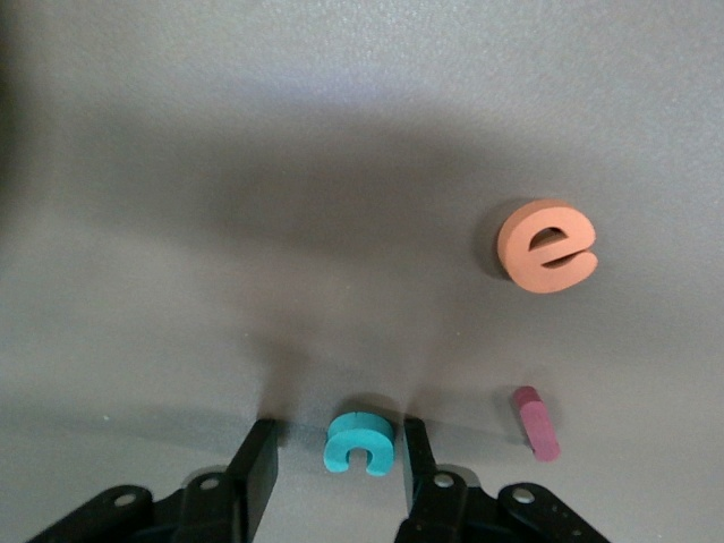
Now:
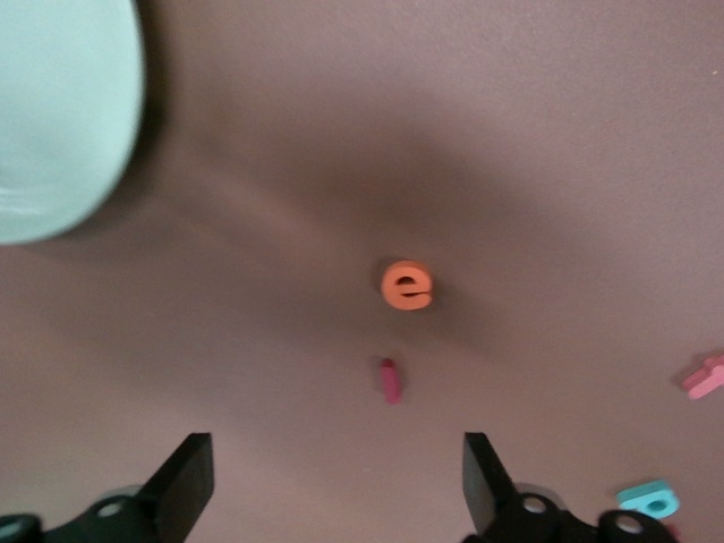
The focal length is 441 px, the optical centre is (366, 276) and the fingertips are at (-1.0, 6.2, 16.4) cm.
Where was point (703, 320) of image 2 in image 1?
out of view
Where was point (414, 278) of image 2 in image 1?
[562, 227]
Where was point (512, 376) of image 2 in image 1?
out of view
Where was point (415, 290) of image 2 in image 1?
[566, 251]
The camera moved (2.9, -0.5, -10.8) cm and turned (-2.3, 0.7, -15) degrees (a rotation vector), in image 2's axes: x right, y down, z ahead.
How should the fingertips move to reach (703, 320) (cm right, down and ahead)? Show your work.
Same point in image 1: out of view, so can't triangulate
Depth ≈ 22.6 cm
Right of the camera ≈ 17.5 cm
Down from the camera ≈ 2.2 cm
Offset = (right, down, depth) − fingertips = (17.5, 2.2, 22.6) − (-1.0, 6.2, 16.4) = (18.5, -4.0, 6.2) cm
Is that point where the fingertips would close? no
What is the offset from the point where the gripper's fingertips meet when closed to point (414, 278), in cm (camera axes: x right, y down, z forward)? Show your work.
Same point in image 1: (562, 227)
Lens distortion: small
With the camera's turn undone = (562, 227) rotated by (2.3, -0.7, 15) degrees = (564, 261)
Shift in x = 564 − 414 = 150 px
Pixels from centre = 564 − 366 = 198 px
Depth = (focal length × move right − pixels from centre × move ahead) / shift = (441 × 2.9 − 198 × (-10.8)) / 150 = (1278.9 − (-2138.4)) / 150 = 3417.3 / 150 = 22.8 cm
Right of the camera = (x − centre x) × depth / focal length = (414 − 366) × 22.8 / 441 = 2.5 cm
Down from the camera = (y − centre y) × depth / focal length = (278 − 276) × 22.8 / 441 = 0.1 cm
Offset = (right, down, depth) − fingertips = (2.5, 0.1, 22.8) − (-1.0, 6.2, 16.4) = (3.5, -6.1, 6.4) cm
Is that point where the fingertips would close? no
